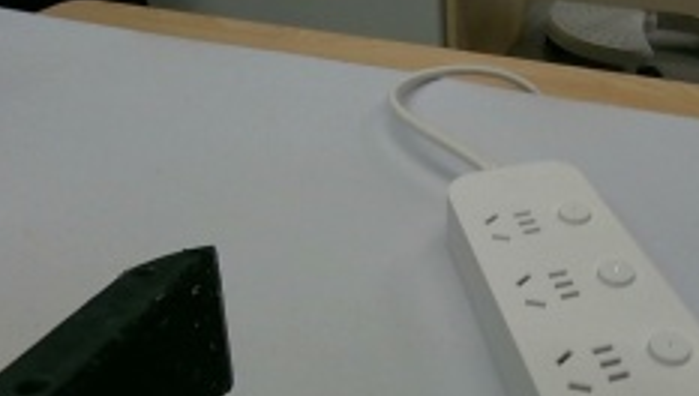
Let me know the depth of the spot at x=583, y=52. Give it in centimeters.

Roughly 184.2 centimeters.

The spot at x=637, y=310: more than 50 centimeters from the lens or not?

No.

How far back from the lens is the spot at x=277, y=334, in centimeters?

Roughly 28.6 centimeters.

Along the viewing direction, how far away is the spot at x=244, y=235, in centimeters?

Roughly 34.8 centimeters.

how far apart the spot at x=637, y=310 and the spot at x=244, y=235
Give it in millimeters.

Roughly 201 millimeters.

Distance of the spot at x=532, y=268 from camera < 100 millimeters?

No.

